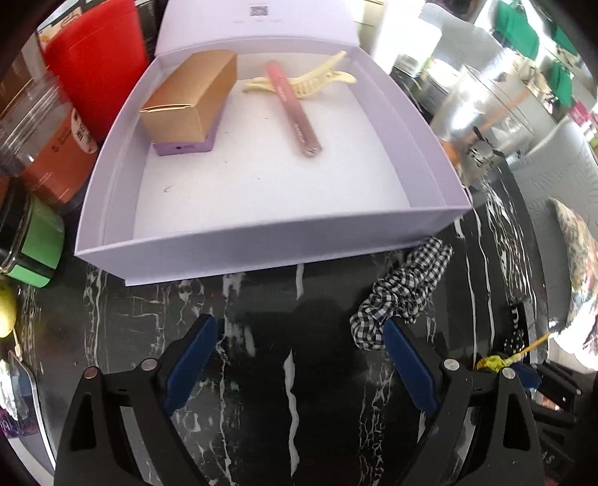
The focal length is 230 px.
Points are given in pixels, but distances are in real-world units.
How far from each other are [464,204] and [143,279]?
0.676 feet

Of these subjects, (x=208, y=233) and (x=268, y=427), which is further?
(x=268, y=427)

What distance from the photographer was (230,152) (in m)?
0.16

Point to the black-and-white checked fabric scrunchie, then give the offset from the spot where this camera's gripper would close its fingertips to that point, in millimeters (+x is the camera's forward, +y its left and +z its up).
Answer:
(404, 295), offset (4, -68, 8)

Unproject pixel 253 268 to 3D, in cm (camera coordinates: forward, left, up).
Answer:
(13.8, 2.7, -0.9)

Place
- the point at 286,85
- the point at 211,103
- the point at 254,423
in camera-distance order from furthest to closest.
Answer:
1. the point at 286,85
2. the point at 211,103
3. the point at 254,423

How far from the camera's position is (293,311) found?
0.14 meters

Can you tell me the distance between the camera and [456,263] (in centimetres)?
16.2

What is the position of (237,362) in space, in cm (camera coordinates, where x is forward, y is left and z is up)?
(12.1, 3.6, -6.4)

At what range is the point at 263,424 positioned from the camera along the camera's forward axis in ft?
0.36

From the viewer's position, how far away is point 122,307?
0.12m

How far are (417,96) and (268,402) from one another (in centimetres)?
40.6

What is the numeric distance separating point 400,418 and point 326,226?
5.53 inches

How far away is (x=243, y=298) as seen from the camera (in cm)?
13.4

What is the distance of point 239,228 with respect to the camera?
0.09 m

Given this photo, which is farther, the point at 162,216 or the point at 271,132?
the point at 271,132

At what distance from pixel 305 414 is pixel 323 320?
0.202ft

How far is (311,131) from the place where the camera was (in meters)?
0.16
